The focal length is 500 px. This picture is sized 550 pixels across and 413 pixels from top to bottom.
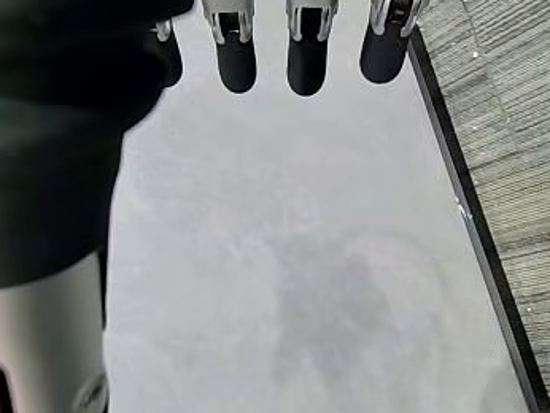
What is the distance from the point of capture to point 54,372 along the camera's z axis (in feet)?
0.25

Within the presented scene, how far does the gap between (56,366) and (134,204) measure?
0.29 metres

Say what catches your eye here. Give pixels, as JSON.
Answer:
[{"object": "grey wall", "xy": [301, 326]}]

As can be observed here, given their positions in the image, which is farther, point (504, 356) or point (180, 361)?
point (504, 356)

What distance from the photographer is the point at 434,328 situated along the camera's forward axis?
57.4cm

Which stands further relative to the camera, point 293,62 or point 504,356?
point 504,356

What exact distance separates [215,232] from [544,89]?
1.766ft

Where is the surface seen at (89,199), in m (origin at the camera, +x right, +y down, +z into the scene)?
(-0.025, -0.001, 0.068)

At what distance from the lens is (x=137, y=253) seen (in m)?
0.35

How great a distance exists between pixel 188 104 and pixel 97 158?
1.206ft

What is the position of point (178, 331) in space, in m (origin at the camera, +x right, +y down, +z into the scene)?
(-0.068, 0.088, 0.352)

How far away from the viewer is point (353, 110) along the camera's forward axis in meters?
0.59

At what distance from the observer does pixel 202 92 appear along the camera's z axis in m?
0.43

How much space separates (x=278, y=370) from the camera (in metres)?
0.40

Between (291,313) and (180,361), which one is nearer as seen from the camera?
(180,361)

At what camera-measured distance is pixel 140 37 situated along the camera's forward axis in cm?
6.1

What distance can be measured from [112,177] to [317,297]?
40.0cm

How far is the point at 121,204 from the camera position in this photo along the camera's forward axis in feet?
1.15
